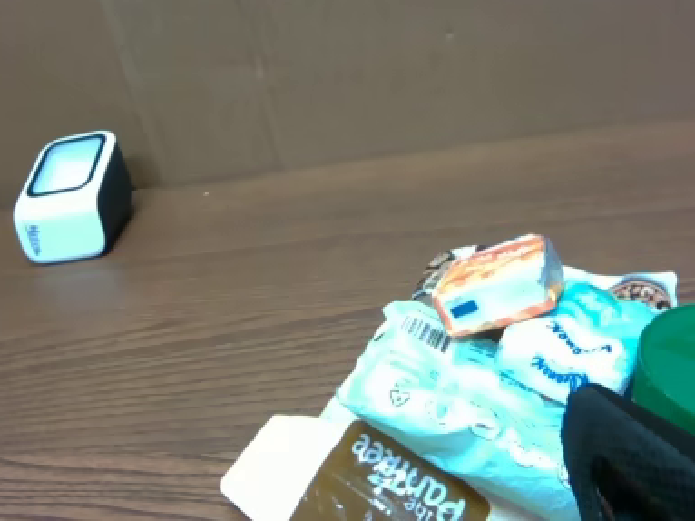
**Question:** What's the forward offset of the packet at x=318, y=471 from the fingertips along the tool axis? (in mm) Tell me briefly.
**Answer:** Roughly 117 mm.

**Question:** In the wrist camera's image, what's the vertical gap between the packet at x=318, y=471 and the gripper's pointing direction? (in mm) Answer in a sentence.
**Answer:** The packet at x=318, y=471 is 151 mm down.

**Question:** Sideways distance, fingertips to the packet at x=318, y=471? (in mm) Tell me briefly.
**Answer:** 15 mm right, approximately.

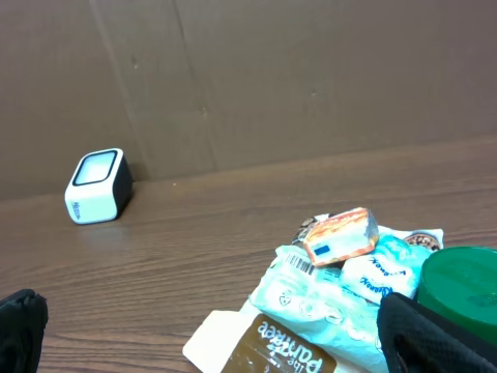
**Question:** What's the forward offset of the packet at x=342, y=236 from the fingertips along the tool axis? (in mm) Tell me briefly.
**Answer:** Roughly 146 mm.

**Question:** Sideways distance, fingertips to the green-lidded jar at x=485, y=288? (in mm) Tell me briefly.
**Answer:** 155 mm right, approximately.

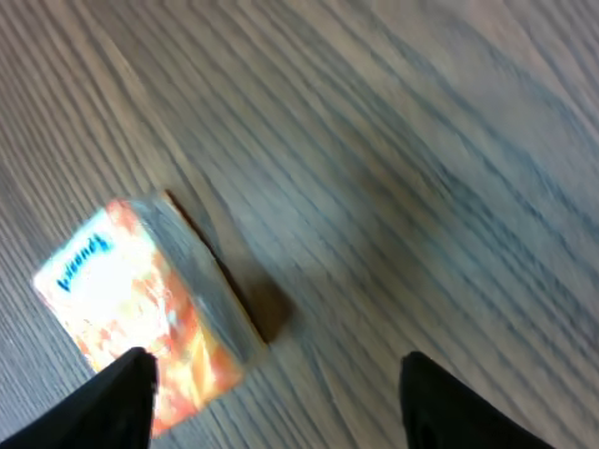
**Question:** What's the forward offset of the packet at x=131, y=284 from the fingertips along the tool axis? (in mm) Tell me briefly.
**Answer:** Roughly 39 mm.

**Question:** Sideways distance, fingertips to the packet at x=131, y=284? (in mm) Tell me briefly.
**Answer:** 51 mm left, approximately.

